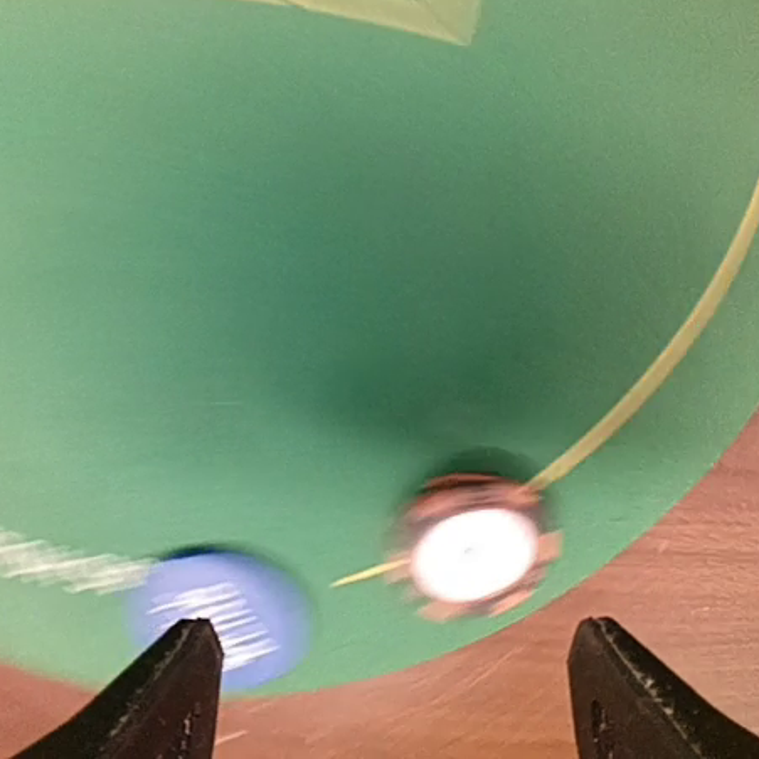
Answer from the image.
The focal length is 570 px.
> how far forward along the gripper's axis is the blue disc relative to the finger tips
4.0 cm
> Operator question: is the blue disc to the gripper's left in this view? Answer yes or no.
yes
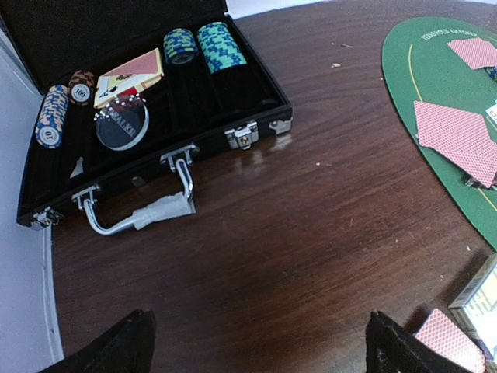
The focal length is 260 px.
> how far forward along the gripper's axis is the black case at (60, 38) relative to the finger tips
24.2 cm
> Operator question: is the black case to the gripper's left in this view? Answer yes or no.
yes
